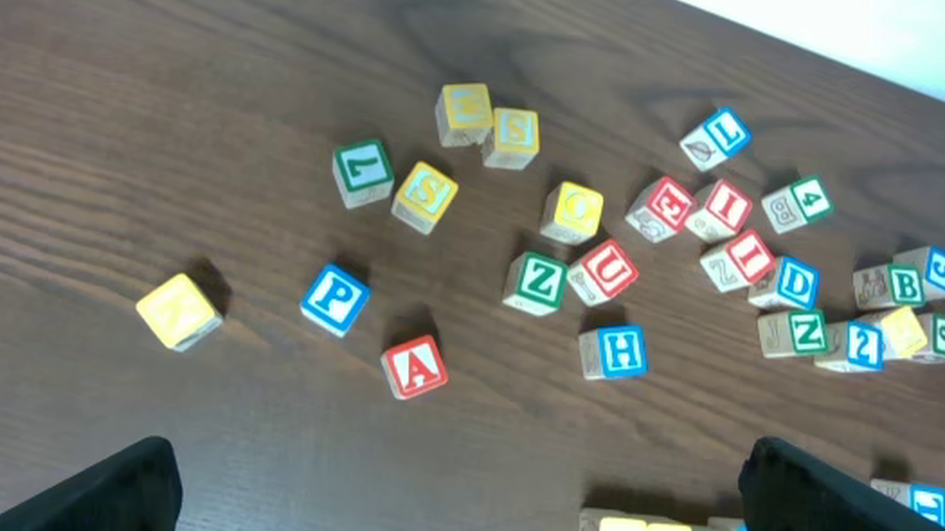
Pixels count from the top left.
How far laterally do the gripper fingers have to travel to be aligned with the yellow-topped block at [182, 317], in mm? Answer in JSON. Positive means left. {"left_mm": 148}
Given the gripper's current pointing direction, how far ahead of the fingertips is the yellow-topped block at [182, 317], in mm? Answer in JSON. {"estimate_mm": 200}
